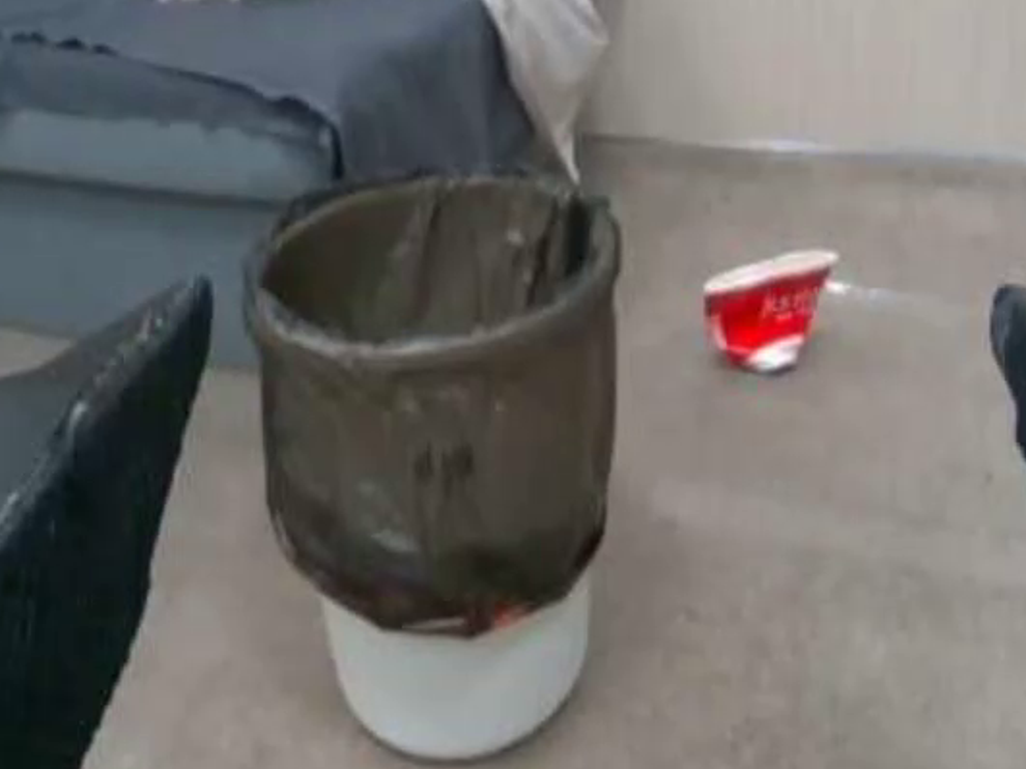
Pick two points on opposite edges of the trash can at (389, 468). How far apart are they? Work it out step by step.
Actual size: about 22.0 cm
Opposite edges: (267, 468), (609, 468)
Apparent size = 609 - 267 = 342 px
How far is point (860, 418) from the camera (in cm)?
92.9
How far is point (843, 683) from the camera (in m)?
0.668
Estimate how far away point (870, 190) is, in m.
1.374
